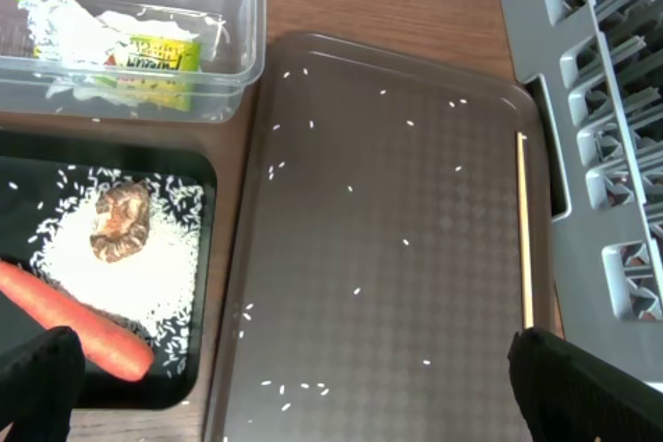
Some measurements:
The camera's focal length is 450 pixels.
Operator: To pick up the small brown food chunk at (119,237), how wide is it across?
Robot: Roughly 3.9 centimeters.
